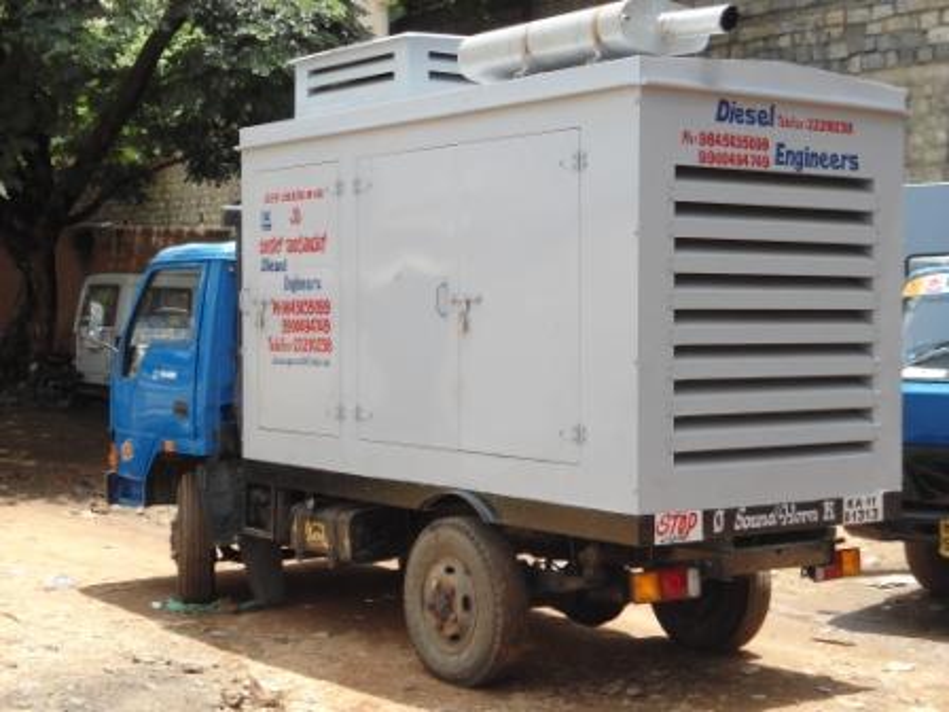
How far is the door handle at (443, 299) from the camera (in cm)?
787.3
